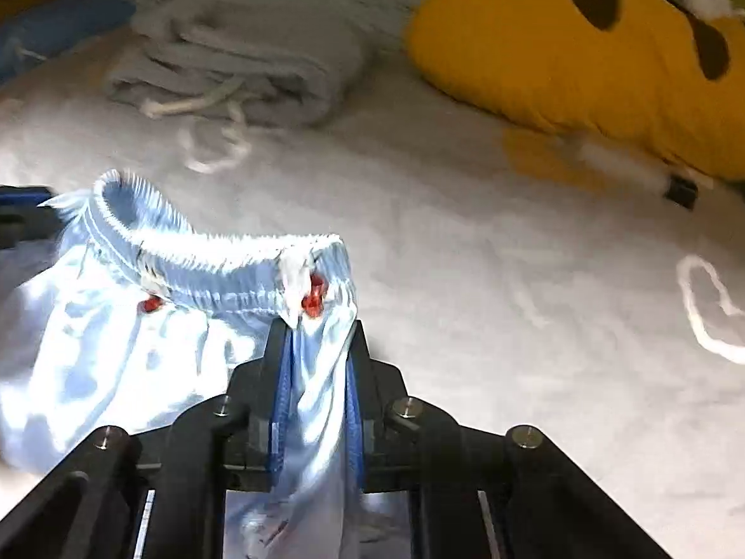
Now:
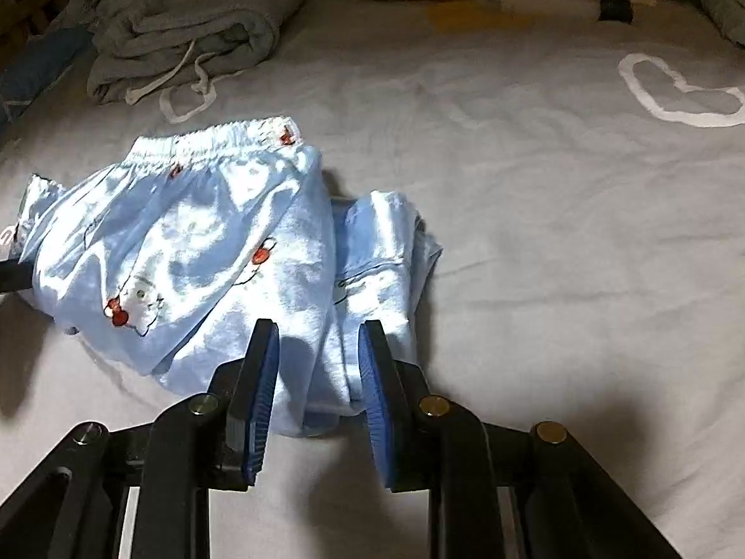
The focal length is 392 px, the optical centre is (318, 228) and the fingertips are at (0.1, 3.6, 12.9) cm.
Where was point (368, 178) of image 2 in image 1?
[415, 364]
